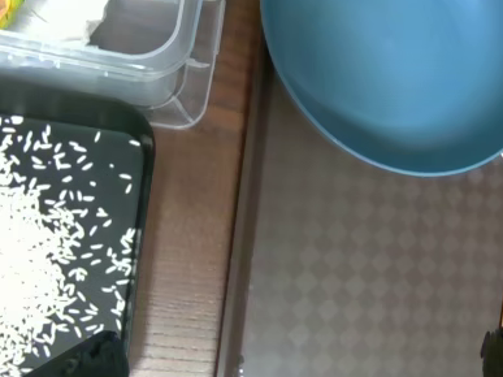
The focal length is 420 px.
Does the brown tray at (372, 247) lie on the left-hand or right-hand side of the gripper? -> right
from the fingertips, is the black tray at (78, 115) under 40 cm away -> yes
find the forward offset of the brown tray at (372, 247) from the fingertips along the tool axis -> around 18.2 cm
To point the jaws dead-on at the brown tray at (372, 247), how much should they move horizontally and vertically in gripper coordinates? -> right 4.9 cm, down 8.7 cm
